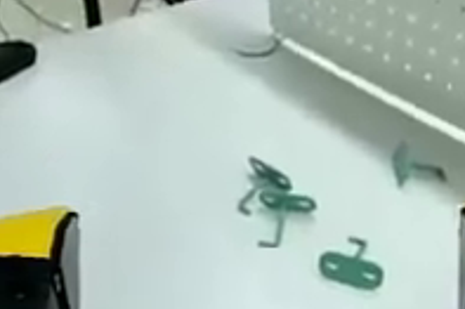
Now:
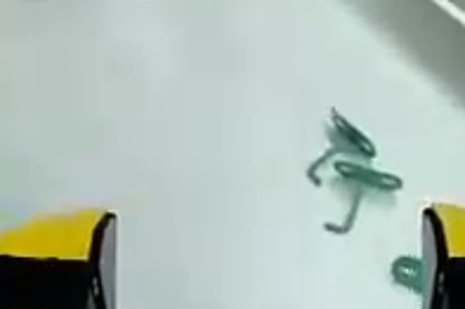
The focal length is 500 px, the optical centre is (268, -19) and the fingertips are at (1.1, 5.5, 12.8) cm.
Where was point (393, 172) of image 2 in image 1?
[309, 197]
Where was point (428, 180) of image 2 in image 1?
[335, 202]
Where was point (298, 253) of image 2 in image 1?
[239, 266]
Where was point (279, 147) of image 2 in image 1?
[208, 190]
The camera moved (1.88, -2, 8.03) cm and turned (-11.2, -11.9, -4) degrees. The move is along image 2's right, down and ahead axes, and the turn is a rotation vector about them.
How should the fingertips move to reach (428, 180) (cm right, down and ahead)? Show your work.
In image 1: (335, 202)
Lens distortion: noticeable, but triangulation still works here
Corrected for the turn = (335, 202) rotated by (11.2, 11.9, 4) degrees = (425, 108)
Disparity in y = 108 − 180 = -72 px
Pixels from centre = 108 − (-19) = 127 px
Depth = (focal length × move down − pixels from centre × move ahead) ÷ disparity = (500 × (-2) − 127 × 8.03) ÷ (-72) = (-1000 − 1019.81) ÷ (-72) = -2019.81 ÷ (-72) = 28.1 cm
Right of the camera ≈ 9.9 cm
Down from the camera ≈ 12.3 cm
Offset = (right, down, depth) − fingertips = (9.9, 12.3, 28.1) − (1.1, 5.5, 12.8) = (8.8, 6.8, 15.3) cm
Between the fingers? no
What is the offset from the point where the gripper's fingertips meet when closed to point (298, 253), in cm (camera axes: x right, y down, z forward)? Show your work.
In image 1: (239, 266)
Lens distortion: too large to triangulate
Depth by eye ≈ 25.1 cm
Right of the camera ≈ 1.7 cm
Down from the camera ≈ 15.3 cm
Offset = (right, down, depth) − fingertips = (1.7, 15.3, 25.1) − (1.1, 5.5, 12.8) = (0.6, 9.8, 12.3) cm
Between the fingers? no
